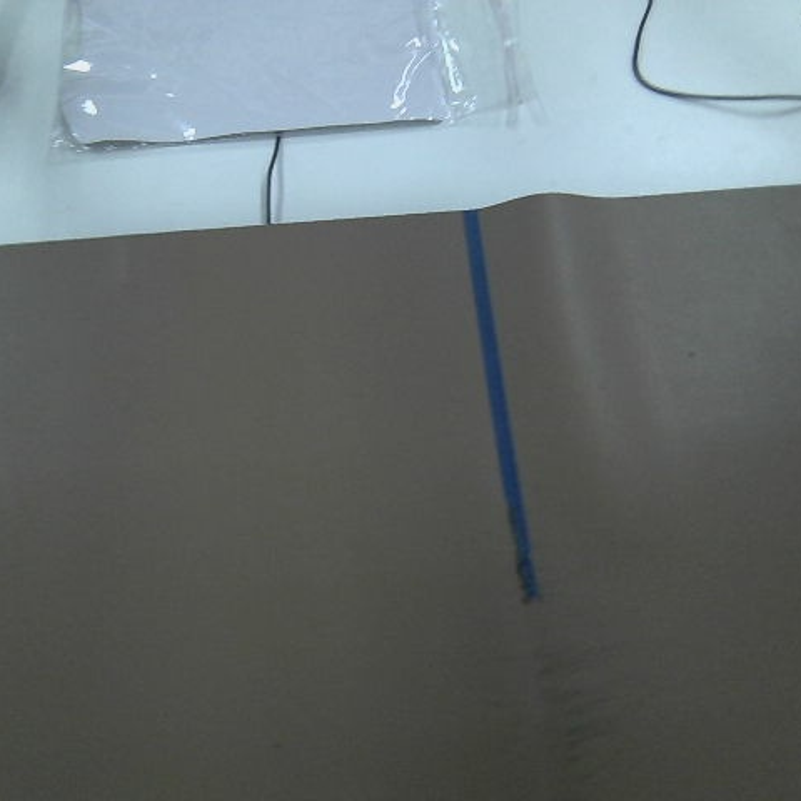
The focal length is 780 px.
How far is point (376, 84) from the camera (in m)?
0.68
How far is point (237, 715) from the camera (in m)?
0.41
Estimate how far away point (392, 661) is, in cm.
41.7
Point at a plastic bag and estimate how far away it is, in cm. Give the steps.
Pixel: (292, 69)
Edge pixels: (65, 72), (519, 72)
Size in pixels = 519 − 65 = 454 px
Physical size ≈ 40.5 cm
Depth = focal length × physical size / size in pixels = 780 × 40.5 / 454 = 69.6 cm
